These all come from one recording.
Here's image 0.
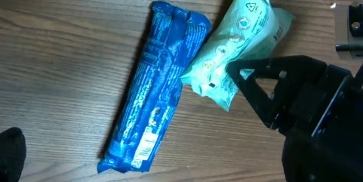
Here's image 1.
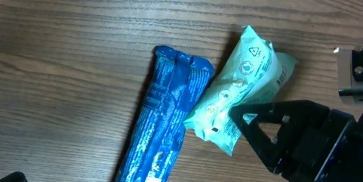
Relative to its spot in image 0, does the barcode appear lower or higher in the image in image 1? lower
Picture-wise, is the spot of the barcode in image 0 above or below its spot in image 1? above
